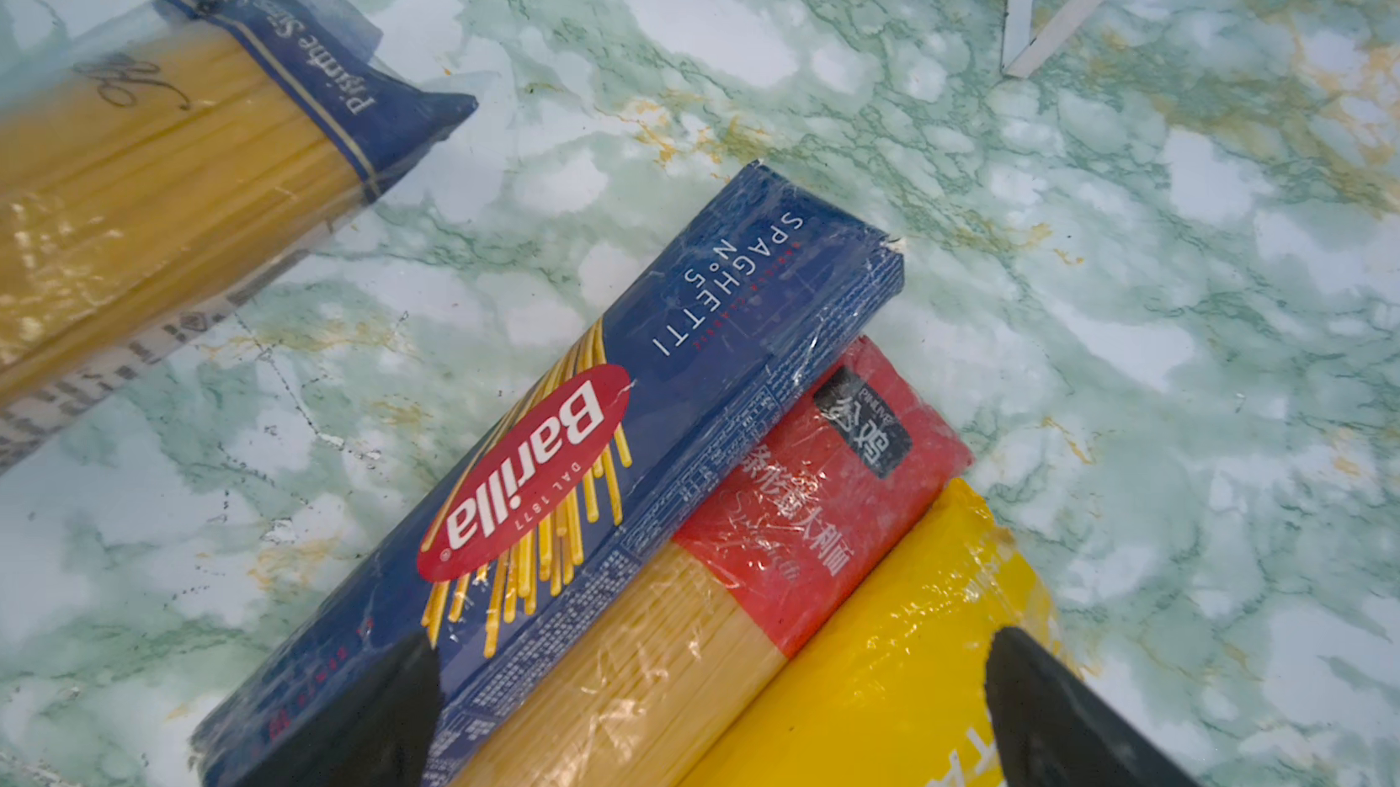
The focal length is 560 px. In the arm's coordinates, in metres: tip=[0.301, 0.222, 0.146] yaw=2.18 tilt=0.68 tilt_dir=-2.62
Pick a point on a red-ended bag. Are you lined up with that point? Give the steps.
Red-ended bag: pixel (733, 634)
Spot straight below the gripper: (683, 557)
Error right in the picture: about 0.017 m
Error up in the picture: about -0.023 m
Picture right, in the arm's axes = (cos(yaw), sin(yaw)) = (cos(2.18), sin(2.18)) = (-0.572, 0.820)
Picture up, in the arm's axes = (-sin(yaw), cos(yaw)) = (-0.820, -0.572)
Move = error right * picture right + error up * picture up = 0.017 * (-0.572, 0.820) + (-0.023) * (-0.820, -0.572) = (0.009, 0.027) m
Goal = tip + move = (0.301, 0.222) + (0.009, 0.027) = (0.310, 0.249) m
Length of the move = sqrt(0.009^2 + 0.027^2) = 0.028 m
Lined up (within 0.02 m)? 0.028 >= 0.02, so no
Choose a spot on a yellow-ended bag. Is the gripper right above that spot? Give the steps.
Yellow-ended bag: pixel (864, 677)
Spot straight below the gripper: (683, 557)
Error right in the picture: about 0.061 m
Error up in the picture: about -0.038 m
Picture right, in the arm's axes = (cos(yaw), sin(yaw)) = (cos(2.18), sin(2.18)) = (-0.572, 0.820)
Picture up, in the arm's axes = (-sin(yaw), cos(yaw)) = (-0.820, -0.572)
Move = error right * picture right + error up * picture up = 0.061 * (-0.572, 0.820) + (-0.038) * (-0.820, -0.572) = (-0.004, 0.072) m
Goal = tip + move = (0.301, 0.222) + (-0.004, 0.072) = (0.297, 0.294) m
Length of the move = sqrt((-0.004)^2 + 0.072^2) = 0.072 m
Lined up (within 0.02 m)? 0.072 >= 0.02, so no
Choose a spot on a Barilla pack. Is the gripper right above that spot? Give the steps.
Barilla pack: pixel (558, 459)
Spot straight below the gripper: (683, 557)
Error right in the picture: about -0.040 m
Error up in the picture: about 0.032 m
Picture right, in the arm's axes = (cos(yaw), sin(yaw)) = (cos(2.18), sin(2.18)) = (-0.572, 0.820)
Picture up, in the arm's axes = (-sin(yaw), cos(yaw)) = (-0.820, -0.572)
Move = error right * picture right + error up * picture up = -0.040 * (-0.572, 0.820) + 0.032 * (-0.820, -0.572) = (-0.003, -0.051) m
Goal = tip + move = (0.301, 0.222) + (-0.003, -0.051) = (0.298, 0.171) m
Length of the move = sqrt((-0.003)^2 + (-0.051)^2) = 0.051 m
Lined up (within 0.02 m)? 0.051 >= 0.02, so no
